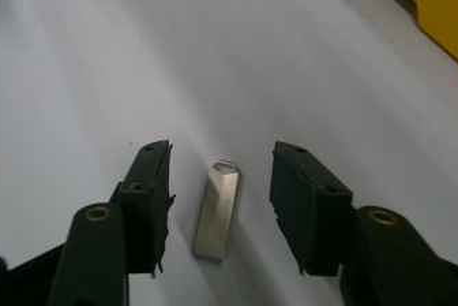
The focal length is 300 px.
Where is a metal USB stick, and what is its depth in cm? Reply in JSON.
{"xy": [217, 211], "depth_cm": 11.7}
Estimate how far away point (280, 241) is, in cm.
11.4
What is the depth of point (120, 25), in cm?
16.3
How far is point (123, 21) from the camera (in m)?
0.164
